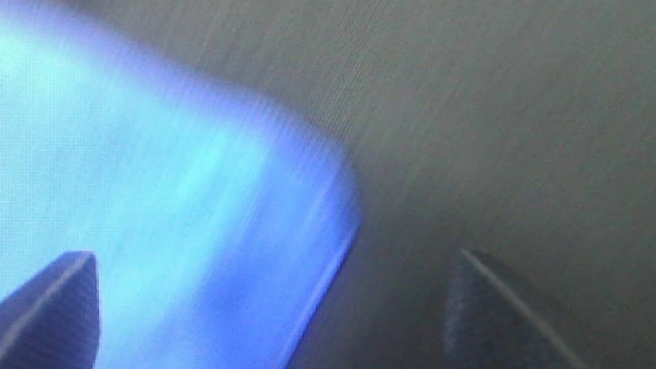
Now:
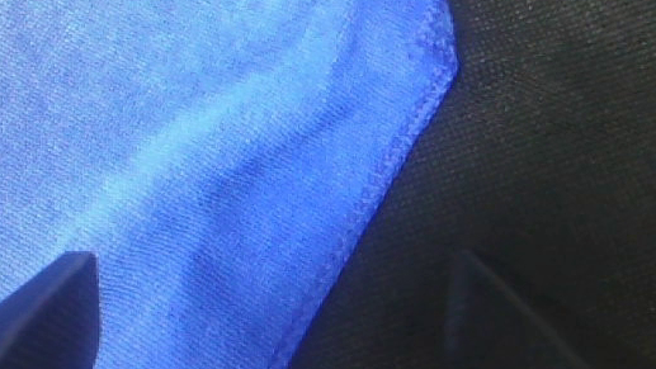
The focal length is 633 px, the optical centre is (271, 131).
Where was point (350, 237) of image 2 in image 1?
[286, 344]
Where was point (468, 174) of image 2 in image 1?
[395, 280]
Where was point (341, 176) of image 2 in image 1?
[278, 284]
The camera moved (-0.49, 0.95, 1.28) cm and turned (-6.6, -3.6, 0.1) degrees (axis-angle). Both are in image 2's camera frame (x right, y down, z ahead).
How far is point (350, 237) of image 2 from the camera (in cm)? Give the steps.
Match in image 1: (286, 344)
Lens distortion: small
Corrected for the turn = (286, 344) rotated by (6.6, 3.6, -0.1) degrees = (325, 266)
Parallax in y = 266 - 237 = 29 px
Pixels from centre = 266 - 131 = 135 px
Depth = (focal length · move down - pixels from centre · move ahead) / parallax = (633 · 0.95 - 135 · 1.28) / 29 = (601.35 - 172.8) / 29 = 428.55 / 29 = 14.8 cm
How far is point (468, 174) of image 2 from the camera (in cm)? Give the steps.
Match in image 1: (395, 280)
Lens distortion: small
Corrected for the turn = (395, 280) rotated by (6.6, 3.6, -0.1) degrees = (434, 206)
Parallax in x = 434 - 468 = -34 px
Pixels from centre = 434 - 271 = 163 px
Depth = (focal length · move right - pixels from centre · move ahead) / parallax = (633 · (-0.49) - 163 · 1.28) / (-34) = (-310.17 - 208.64) / (-34) = -518.81 / (-34) = 15.3 cm
